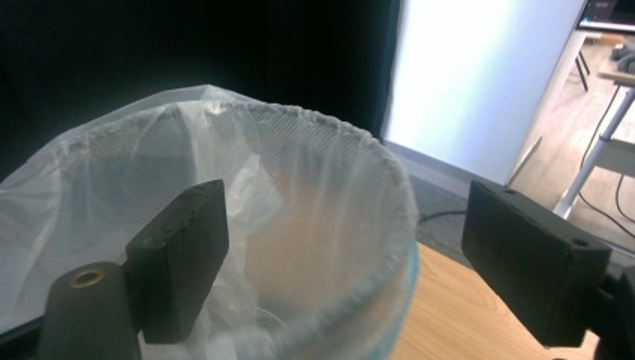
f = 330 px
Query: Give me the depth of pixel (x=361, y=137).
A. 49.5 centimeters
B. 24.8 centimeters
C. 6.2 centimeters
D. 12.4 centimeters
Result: B.
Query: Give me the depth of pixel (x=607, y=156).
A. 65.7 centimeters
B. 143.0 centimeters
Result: B.
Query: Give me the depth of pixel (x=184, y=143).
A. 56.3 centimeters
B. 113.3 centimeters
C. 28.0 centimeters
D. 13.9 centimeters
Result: C.
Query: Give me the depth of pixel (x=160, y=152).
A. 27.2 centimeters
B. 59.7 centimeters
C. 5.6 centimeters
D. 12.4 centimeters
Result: A.
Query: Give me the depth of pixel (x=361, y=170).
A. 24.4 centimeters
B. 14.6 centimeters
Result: A.
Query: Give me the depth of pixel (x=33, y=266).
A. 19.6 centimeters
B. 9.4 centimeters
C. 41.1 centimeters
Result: A.
